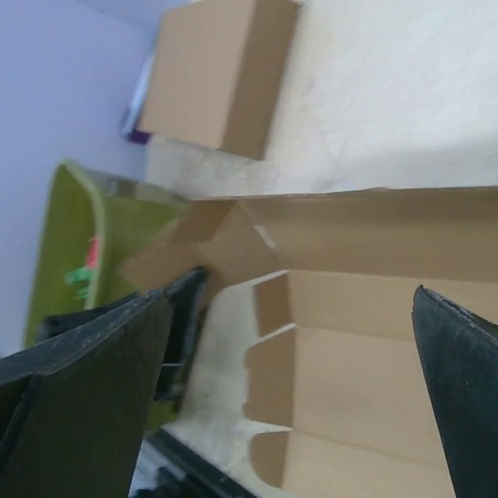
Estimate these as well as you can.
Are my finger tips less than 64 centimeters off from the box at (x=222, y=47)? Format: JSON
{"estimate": true}

